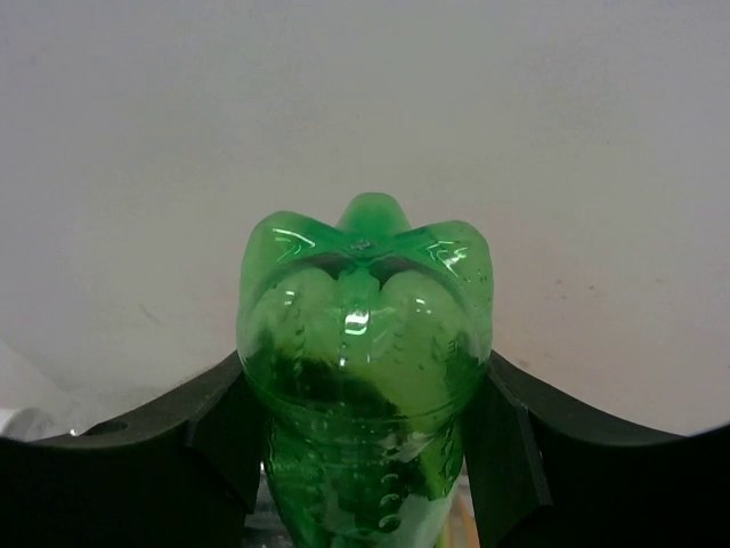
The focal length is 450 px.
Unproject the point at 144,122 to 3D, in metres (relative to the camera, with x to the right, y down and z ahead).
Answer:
(-0.166, -0.114, 0.323)

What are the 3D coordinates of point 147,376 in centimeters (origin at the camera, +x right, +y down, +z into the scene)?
(-30.2, 12.9, 59.6)

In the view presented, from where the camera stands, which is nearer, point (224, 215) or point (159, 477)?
point (159, 477)

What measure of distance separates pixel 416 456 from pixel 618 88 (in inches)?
7.89

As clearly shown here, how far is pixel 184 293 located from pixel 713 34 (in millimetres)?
436

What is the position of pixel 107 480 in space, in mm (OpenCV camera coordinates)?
(-31, 23, 52)

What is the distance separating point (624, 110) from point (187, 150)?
28.1cm

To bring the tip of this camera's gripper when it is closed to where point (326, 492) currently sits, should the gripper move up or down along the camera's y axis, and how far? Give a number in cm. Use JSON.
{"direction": "down", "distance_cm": 3.2}

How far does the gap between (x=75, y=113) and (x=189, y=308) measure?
201mm

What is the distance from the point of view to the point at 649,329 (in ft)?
0.953

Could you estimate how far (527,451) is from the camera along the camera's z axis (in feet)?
0.264

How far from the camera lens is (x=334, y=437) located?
0.102m

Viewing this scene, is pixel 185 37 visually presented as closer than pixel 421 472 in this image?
No

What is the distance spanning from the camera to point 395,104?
0.254m

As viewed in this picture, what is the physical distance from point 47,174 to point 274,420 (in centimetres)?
41.4

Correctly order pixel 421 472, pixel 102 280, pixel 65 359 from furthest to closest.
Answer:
pixel 65 359, pixel 102 280, pixel 421 472

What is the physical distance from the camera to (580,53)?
8.23 inches

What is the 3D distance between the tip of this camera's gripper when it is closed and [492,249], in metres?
0.170

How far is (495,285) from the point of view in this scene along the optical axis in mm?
310

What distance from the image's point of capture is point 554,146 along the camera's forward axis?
23.9 cm

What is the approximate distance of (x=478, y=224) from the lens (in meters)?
0.285

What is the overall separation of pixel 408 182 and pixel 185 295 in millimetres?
277

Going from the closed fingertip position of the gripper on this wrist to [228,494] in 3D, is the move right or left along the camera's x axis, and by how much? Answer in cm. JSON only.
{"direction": "left", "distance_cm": 2.8}

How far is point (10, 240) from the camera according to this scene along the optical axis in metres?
0.496

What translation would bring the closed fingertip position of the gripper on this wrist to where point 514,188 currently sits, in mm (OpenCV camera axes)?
(86, -75, 113)

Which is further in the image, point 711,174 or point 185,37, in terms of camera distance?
point 185,37

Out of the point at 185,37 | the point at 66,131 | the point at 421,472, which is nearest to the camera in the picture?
the point at 421,472
